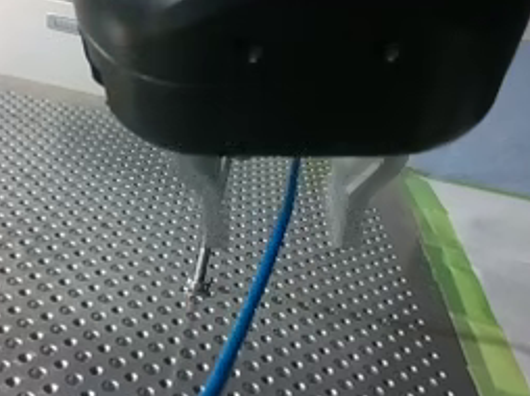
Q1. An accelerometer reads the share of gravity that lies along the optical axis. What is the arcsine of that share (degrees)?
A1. 23 degrees

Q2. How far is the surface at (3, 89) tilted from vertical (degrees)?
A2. 90 degrees

